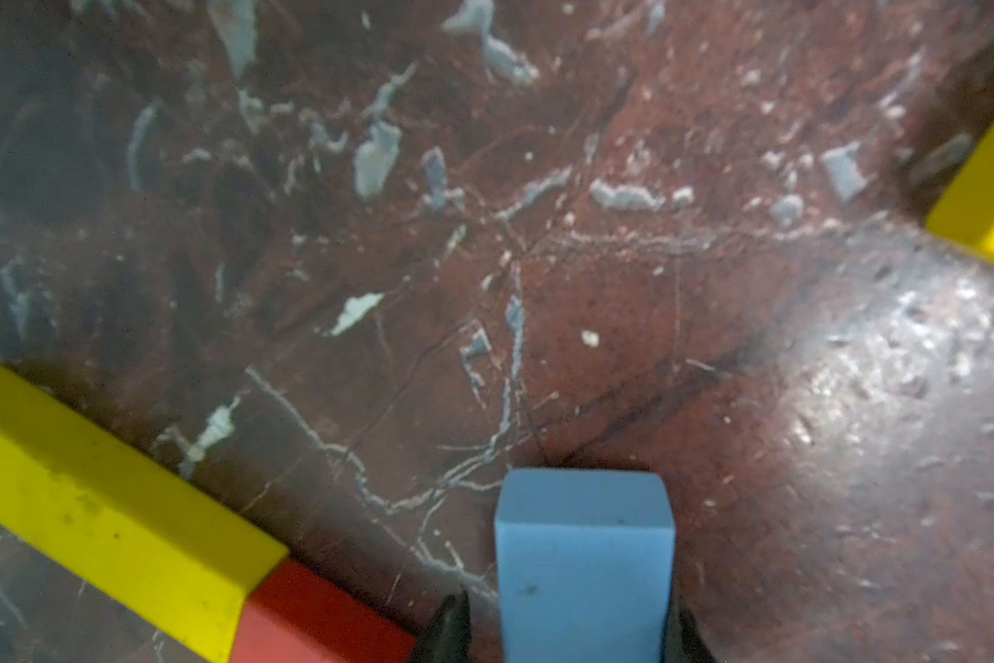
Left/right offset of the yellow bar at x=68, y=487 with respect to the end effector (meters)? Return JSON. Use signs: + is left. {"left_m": 0.11}
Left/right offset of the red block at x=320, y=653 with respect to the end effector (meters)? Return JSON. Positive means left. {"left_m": 0.05}
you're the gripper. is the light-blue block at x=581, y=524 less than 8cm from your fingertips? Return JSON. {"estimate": true}
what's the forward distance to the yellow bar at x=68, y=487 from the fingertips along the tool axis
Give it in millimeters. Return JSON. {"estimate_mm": 18}
